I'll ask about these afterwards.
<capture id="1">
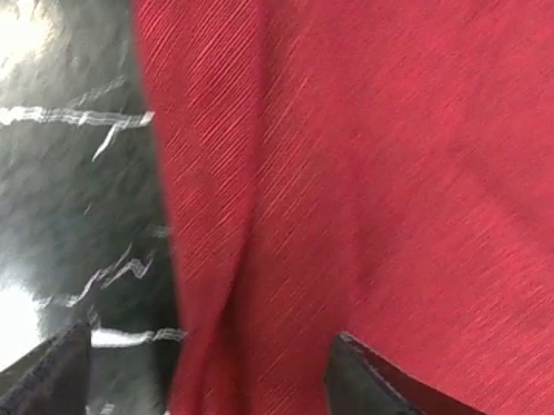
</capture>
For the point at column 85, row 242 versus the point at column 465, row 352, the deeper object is the point at column 465, row 352.
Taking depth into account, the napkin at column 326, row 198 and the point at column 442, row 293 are 2.1 inches apart.
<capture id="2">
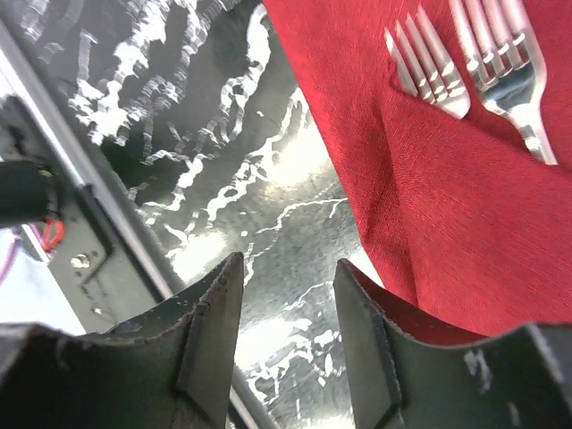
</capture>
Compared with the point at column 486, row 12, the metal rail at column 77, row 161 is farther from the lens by 6.6 inches.
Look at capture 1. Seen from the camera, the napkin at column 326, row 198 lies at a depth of 7.3 inches.
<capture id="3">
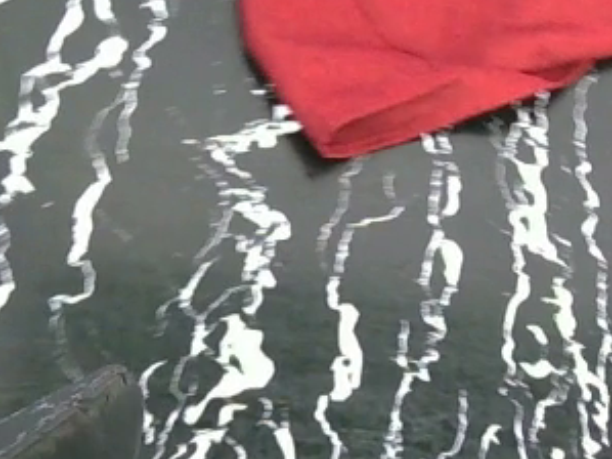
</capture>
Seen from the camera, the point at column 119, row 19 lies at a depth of 18.9 inches.
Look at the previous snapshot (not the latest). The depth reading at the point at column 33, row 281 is 15.9 inches.
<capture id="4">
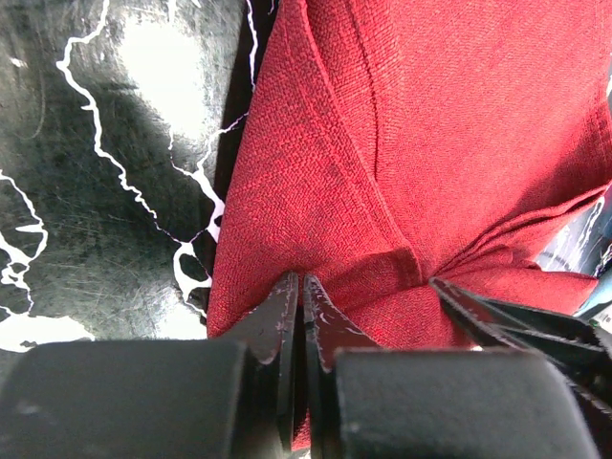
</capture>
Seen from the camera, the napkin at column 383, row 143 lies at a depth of 5.6 inches.
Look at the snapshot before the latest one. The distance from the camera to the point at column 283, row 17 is 19.5 inches.
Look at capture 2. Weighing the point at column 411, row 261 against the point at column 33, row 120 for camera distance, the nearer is the point at column 411, row 261.
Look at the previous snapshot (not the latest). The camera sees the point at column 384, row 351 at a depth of 16.5 inches.
